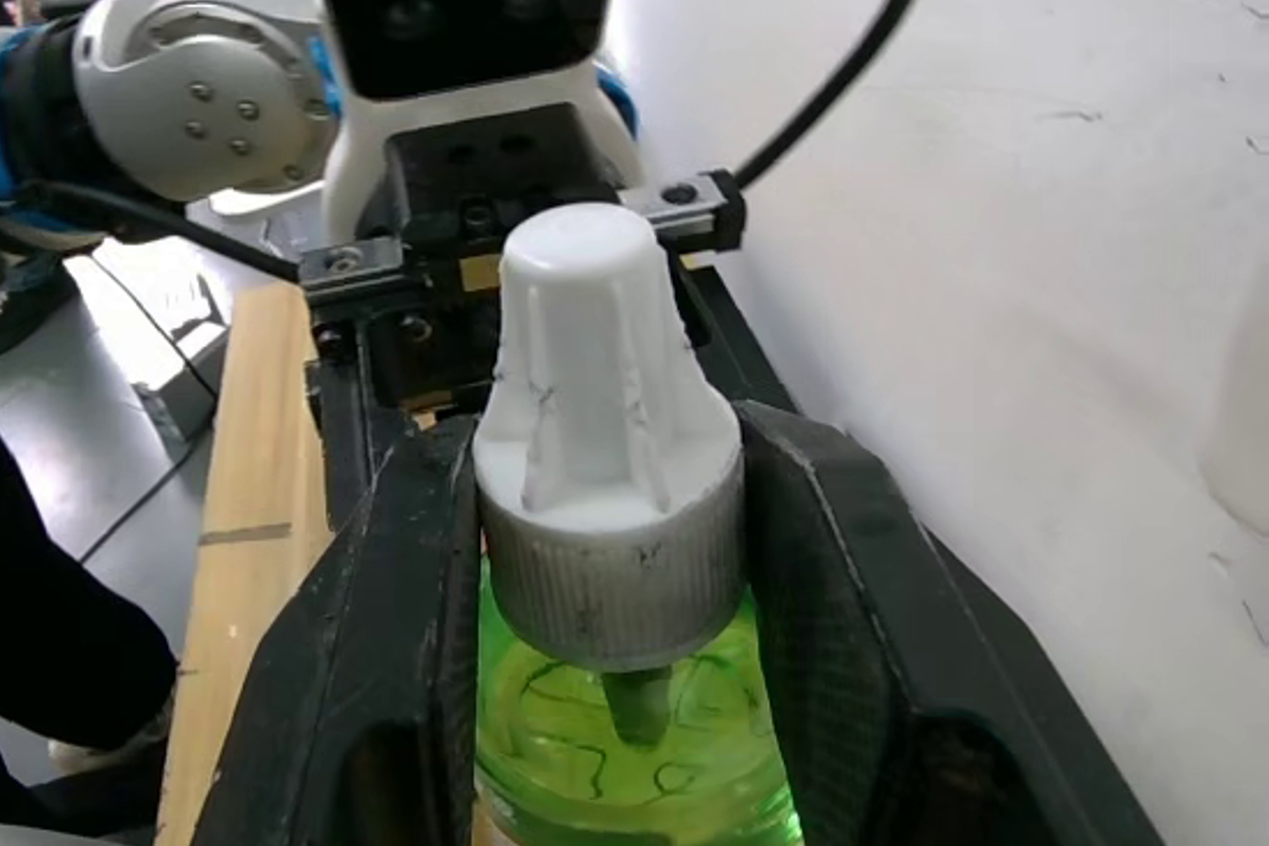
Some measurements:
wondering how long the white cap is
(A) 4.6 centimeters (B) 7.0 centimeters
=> (A) 4.6 centimeters
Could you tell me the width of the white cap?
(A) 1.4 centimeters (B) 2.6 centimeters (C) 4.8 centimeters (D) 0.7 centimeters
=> (B) 2.6 centimeters
